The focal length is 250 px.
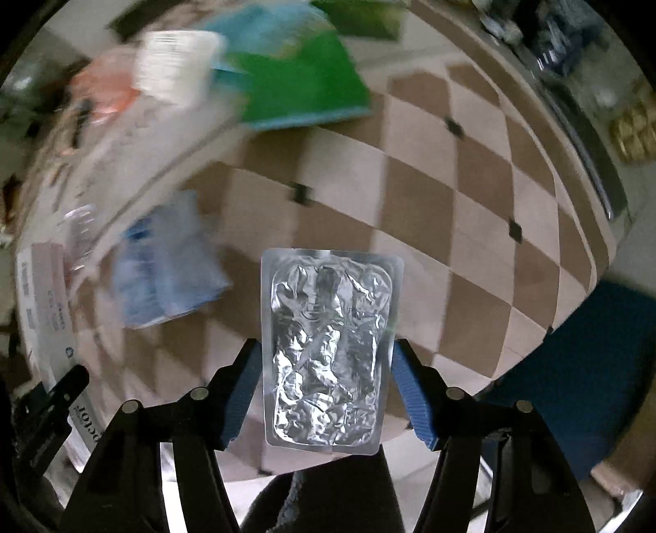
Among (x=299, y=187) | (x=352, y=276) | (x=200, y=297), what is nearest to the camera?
(x=352, y=276)

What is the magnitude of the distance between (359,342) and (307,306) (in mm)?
26

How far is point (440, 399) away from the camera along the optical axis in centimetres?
7.0

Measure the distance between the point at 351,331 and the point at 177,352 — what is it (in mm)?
136

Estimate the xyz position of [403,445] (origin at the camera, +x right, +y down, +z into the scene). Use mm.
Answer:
(333, 702, 882)

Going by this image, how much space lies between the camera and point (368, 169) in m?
0.145

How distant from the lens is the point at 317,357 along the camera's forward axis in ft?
0.338

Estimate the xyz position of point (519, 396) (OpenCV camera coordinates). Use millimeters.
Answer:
(385, 230, 356)

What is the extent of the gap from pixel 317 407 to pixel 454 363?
3.66 inches

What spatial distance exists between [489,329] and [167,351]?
0.749 ft

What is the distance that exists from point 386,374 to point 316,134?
0.147m

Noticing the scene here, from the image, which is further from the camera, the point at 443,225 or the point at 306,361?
the point at 443,225

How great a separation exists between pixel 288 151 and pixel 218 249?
0.078 m

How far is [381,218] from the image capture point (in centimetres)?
14.4

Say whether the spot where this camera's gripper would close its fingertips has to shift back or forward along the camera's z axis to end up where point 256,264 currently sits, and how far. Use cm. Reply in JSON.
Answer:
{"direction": "forward", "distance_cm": 2.3}

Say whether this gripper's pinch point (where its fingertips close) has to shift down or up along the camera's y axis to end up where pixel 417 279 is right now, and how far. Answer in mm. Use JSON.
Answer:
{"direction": "up", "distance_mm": 37}

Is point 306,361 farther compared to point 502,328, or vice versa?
point 502,328

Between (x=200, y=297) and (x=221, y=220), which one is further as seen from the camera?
(x=221, y=220)

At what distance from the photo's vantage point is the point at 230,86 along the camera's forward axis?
0.152 m

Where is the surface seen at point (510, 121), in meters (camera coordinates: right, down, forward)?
(0.149, -0.128, 0.133)

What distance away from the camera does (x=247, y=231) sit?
0.153 m

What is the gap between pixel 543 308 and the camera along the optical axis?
133 mm

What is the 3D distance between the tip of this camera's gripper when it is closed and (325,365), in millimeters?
27

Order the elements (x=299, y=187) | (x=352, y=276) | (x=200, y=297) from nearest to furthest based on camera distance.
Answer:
(x=352, y=276)
(x=200, y=297)
(x=299, y=187)

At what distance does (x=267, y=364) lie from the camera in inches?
4.18

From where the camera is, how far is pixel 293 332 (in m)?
0.104

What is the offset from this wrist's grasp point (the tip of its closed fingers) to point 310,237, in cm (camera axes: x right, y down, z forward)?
(-1.0, -6.2, 1.9)
